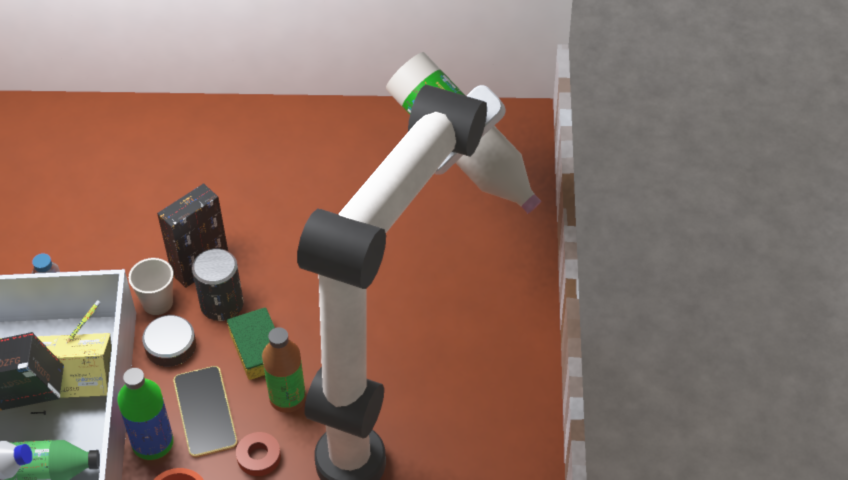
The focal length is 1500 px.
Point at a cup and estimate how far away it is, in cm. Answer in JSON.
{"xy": [153, 285], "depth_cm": 255.5}
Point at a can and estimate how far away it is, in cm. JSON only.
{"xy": [218, 284], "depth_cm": 244.6}
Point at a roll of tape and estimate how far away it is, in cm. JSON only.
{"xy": [254, 444], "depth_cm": 235.9}
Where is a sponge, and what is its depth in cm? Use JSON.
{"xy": [251, 339], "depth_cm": 245.8}
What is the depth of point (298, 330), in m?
2.514
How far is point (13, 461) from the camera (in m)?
2.220
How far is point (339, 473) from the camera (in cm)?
230.1
